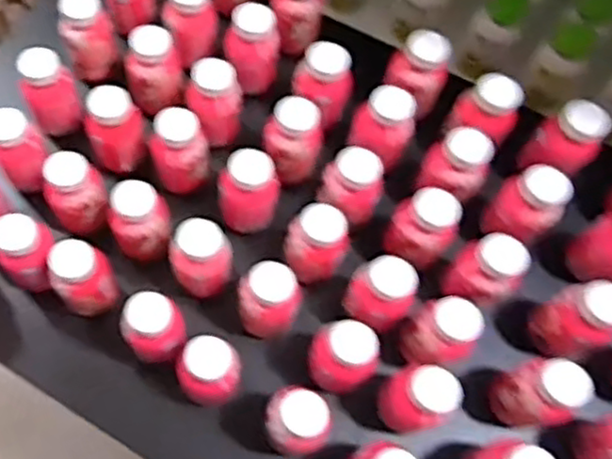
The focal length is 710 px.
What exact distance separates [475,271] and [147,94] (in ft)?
1.346

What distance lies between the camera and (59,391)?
743 millimetres

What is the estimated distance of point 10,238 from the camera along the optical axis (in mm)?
670

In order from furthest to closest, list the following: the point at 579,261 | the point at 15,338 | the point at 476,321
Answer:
the point at 579,261 > the point at 15,338 > the point at 476,321

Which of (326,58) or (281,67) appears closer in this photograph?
(326,58)

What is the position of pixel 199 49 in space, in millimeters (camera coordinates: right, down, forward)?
(-130, -219, 846)

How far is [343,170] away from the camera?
75.2 cm

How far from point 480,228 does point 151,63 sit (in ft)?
1.420

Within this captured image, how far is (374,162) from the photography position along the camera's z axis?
751 mm

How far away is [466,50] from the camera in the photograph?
0.917 metres

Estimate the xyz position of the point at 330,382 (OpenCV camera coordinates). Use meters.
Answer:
(0.022, 0.150, 0.725)

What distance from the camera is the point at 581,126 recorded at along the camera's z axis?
31.55 inches

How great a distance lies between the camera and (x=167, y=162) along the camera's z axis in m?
0.764

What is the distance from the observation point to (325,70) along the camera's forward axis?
0.788 meters

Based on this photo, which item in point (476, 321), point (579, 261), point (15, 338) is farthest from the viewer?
point (579, 261)

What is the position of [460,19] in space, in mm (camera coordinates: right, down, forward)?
(186, -259, 903)

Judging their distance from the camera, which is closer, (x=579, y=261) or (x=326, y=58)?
(x=326, y=58)

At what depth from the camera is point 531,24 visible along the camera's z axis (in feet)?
2.891

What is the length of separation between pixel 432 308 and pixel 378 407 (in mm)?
139

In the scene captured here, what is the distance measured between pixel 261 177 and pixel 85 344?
265mm

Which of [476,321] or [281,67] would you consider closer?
[476,321]

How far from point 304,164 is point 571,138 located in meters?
0.284

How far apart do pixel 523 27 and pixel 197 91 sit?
1.303 ft
